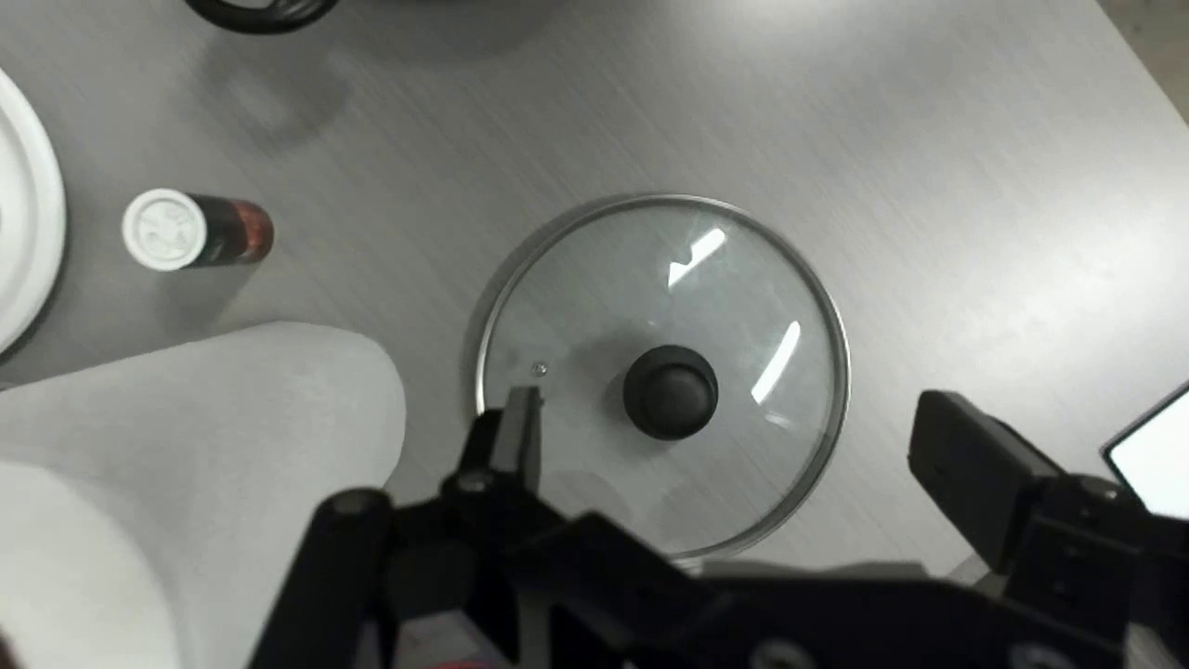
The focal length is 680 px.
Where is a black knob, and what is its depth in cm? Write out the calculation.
Location: (671, 384)
Edges: (623, 393), (717, 393)
Size in pixels = 717 - 623 = 94 px
Actual size ≈ 5.7 cm
Distance = focal length · actual size / size in pixels = 680 · 5.7 / 94 = 41.2 cm
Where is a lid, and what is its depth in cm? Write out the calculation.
Location: (666, 323)
Edges: (497, 297), (836, 436)
Size in pixels = √((836 - 497)² + (436 - 297)²) = 366 px
Actual size ≈ 24.6 cm
Distance = focal length · actual size / size in pixels = 680 · 24.6 / 366 = 45.7 cm
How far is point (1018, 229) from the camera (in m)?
0.454
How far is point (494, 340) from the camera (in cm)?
45.2
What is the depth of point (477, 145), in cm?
43.8
